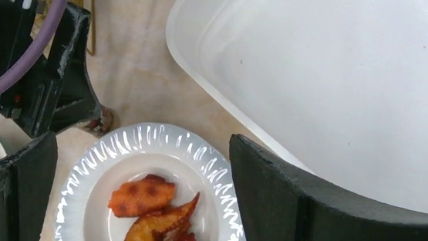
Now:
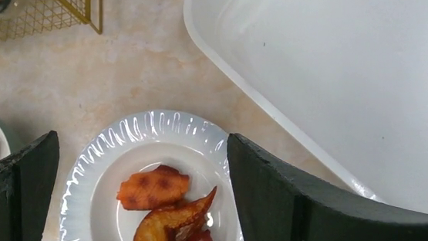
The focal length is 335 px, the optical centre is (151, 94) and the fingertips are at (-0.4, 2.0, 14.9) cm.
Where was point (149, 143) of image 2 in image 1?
[137, 154]
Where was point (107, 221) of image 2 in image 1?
[99, 227]
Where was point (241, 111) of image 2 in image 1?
[222, 123]
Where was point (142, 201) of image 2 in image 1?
[131, 208]
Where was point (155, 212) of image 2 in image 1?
[144, 217]
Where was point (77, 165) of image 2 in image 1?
[71, 176]
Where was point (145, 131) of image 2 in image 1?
[134, 143]
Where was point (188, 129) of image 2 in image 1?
[173, 140]
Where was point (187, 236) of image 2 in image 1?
[174, 240]
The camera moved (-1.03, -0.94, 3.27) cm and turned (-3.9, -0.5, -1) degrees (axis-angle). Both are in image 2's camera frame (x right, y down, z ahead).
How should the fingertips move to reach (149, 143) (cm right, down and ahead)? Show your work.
Match in image 1: (137, 154)
Lens distortion: small
With the camera's turn undone = (137, 154) rotated by (3.9, 0.5, 1) degrees = (139, 130)
Parallax in y = 130 − 143 = -13 px
Pixels from centre = 130 − 94 = 36 px
Depth = (focal length × move down − pixels from centre × move ahead) / parallax = (335 × (-0.94) − 36 × 3.27) / (-13) = (-314.9 − 117.72) / (-13) = -432.62 / (-13) = 33.3 cm
Right of the camera = (x − centre x) × depth / focal length = (149 − 151) × 33.3 / 335 = -0.2 cm
Down from the camera = (y − centre y) × depth / focal length = (143 − 94) × 33.3 / 335 = 4.9 cm
Offset = (right, down, depth) − fingertips = (-0.2, 4.9, 33.3) − (-0.4, 2.0, 14.9) = (0.2, 2.9, 18.4) cm
If I closed now, would that point be between the fingertips? no
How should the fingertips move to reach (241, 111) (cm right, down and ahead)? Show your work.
Match in image 1: (222, 123)
Lens distortion: small
With the camera's turn undone = (222, 123) rotated by (3.9, 0.5, 1) degrees = (224, 101)
Parallax in x = 224 − 241 = -17 px
Pixels from centre = 224 − 151 = 73 px
Depth = (focal length × move right − pixels from centre × move ahead) / parallax = (335 × (-1.03) − 73 × 3.27) / (-17) = (-345.05 − 238.71) / (-17) = -583.76 / (-17) = 34.3 cm
Right of the camera = (x − centre x) × depth / focal length = (241 − 151) × 34.3 / 335 = 9.2 cm
Down from the camera = (y − centre y) × depth / focal length = (111 − 94) × 34.3 / 335 = 1.7 cm
Offset = (right, down, depth) − fingertips = (9.2, 1.7, 34.3) − (-0.4, 2.0, 14.9) = (9.6, -0.3, 19.4) cm
If I closed now, would that point be between the fingertips? no
